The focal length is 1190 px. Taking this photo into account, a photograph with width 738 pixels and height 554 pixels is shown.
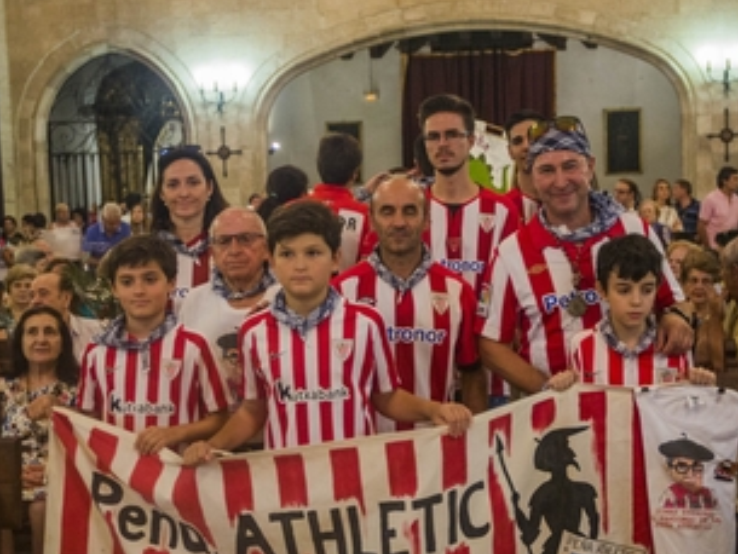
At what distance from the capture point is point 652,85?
871 inches

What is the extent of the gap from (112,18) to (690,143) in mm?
8841

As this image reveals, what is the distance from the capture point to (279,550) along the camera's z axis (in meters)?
3.43

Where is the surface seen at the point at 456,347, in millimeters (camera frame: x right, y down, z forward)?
(287, 232, 3897)

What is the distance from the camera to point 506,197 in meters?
4.53

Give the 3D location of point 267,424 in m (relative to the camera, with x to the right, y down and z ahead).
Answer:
(-0.31, 0.45, 3.59)

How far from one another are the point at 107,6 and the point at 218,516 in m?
16.0

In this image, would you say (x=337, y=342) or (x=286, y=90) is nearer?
(x=337, y=342)

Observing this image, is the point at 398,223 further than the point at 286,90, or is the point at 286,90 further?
the point at 286,90

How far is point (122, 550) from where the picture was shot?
3527 millimetres

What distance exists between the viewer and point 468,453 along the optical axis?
3.43 meters

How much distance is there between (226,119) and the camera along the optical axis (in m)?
18.2

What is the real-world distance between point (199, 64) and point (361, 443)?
1540 cm

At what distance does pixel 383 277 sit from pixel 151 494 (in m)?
1.01

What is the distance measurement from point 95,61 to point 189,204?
1618cm

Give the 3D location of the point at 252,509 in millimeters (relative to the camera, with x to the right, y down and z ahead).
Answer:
(-337, 674, 3418)

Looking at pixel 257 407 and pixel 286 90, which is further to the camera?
pixel 286 90

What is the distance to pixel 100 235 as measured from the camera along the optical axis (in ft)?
39.5

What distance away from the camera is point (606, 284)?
3541mm

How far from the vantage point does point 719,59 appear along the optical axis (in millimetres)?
17163

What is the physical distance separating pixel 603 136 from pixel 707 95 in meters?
5.04
